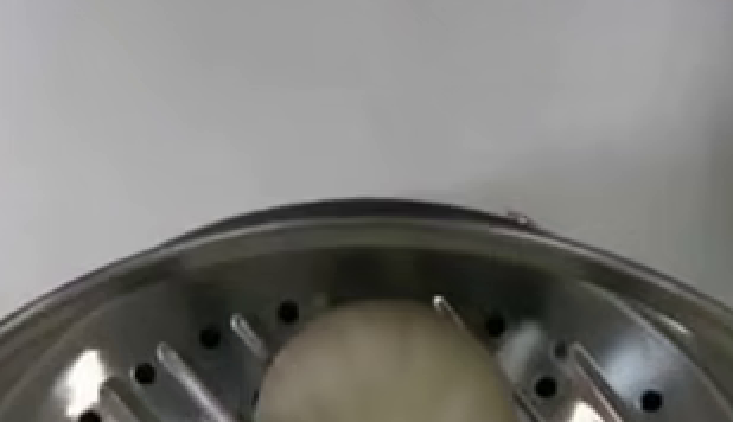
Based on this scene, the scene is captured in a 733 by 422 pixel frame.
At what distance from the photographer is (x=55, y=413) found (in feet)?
0.77

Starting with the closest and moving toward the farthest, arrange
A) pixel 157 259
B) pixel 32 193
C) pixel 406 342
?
1. pixel 157 259
2. pixel 406 342
3. pixel 32 193

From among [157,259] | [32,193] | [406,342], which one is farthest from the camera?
[32,193]

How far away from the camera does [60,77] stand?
0.37 m

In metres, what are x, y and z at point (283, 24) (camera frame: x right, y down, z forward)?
(-0.040, -0.088, 0.377)

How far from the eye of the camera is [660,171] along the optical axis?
15.19 inches

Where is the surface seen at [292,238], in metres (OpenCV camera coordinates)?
(-0.016, 0.006, 0.169)

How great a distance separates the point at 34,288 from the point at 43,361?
158 millimetres

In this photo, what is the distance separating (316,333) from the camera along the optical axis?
0.739 feet

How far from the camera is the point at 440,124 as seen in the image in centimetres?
38.1

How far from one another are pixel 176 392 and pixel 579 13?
0.27 meters

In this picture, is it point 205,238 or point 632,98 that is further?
point 632,98

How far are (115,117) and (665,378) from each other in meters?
0.27

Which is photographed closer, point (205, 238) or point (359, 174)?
point (205, 238)

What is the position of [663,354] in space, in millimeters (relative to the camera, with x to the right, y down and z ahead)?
(91, 44, 238)

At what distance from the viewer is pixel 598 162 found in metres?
0.38

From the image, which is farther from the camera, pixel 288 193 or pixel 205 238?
pixel 288 193

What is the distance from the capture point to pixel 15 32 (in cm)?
37.2

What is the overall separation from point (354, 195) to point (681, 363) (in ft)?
0.62

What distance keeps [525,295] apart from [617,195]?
0.17 meters

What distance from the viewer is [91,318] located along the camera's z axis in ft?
0.76

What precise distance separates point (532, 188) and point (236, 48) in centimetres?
15.8

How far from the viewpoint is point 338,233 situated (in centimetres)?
17.0
